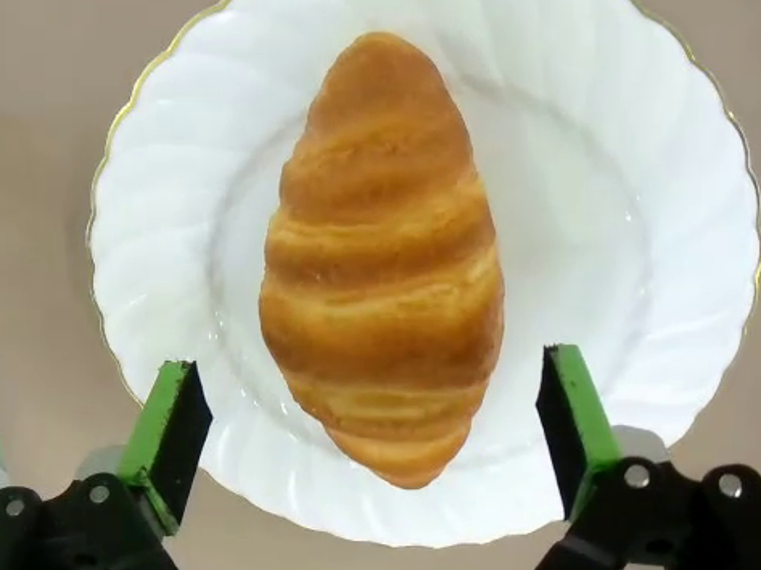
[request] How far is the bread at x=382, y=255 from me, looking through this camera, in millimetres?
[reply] 136 millimetres
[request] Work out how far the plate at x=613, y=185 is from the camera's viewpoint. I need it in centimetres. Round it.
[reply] 16 centimetres
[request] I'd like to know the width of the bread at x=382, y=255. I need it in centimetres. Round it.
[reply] 6 centimetres
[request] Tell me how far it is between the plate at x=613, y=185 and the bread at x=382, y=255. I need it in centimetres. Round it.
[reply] 7 centimetres
